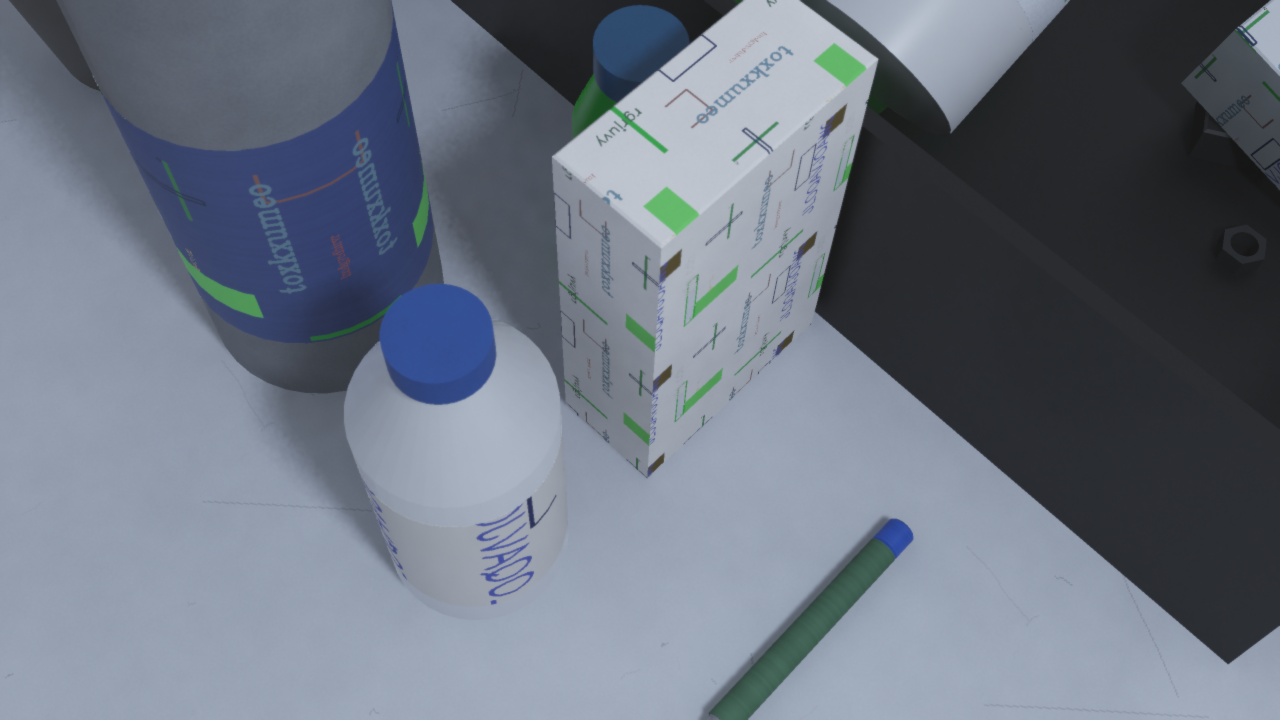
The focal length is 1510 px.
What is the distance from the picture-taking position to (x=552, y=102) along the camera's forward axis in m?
0.620

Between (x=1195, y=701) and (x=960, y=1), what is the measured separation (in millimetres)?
247

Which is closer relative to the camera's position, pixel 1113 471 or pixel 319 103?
pixel 319 103

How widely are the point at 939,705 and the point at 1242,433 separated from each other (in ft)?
0.471

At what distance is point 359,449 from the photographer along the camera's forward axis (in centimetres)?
43.0

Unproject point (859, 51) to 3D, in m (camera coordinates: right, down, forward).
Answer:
(0.063, -0.088, 0.432)

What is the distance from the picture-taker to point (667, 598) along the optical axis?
1.721 feet

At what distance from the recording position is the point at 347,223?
46.9 cm

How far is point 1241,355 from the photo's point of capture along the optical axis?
0.569m

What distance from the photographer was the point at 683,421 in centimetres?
53.0

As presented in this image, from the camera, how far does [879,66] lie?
0.499m

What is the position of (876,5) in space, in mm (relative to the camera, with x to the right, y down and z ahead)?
(74, -111, 471)

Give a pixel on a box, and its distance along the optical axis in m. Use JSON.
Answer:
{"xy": [703, 222], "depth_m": 0.413}

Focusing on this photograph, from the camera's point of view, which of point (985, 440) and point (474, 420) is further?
point (985, 440)

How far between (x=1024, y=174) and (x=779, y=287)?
152 millimetres

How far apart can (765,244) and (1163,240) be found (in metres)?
0.208

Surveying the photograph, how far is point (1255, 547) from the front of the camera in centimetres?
46.0

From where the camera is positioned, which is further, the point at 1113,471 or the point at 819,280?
the point at 819,280
